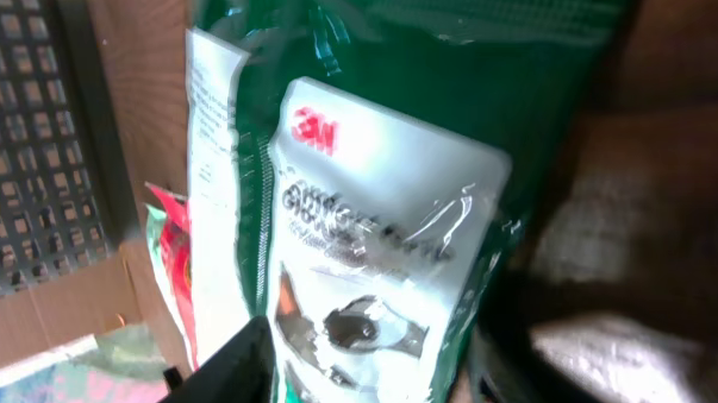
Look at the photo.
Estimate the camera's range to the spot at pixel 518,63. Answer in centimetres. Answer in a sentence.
Seen from the camera, the spot at pixel 518,63 lies at a depth of 6.2 centimetres.
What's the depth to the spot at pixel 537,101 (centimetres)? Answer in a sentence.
In this image, the depth of the spot at pixel 537,101 is roughly 6.2 centimetres.
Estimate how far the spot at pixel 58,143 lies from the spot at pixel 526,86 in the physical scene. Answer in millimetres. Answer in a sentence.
The spot at pixel 526,86 and the spot at pixel 58,143 are 558 millimetres apart.
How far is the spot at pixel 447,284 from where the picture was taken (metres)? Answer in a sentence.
The spot at pixel 447,284 sits 0.080 metres from the camera.
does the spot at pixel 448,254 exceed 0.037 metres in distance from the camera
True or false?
true
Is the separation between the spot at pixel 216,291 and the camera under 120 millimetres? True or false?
false
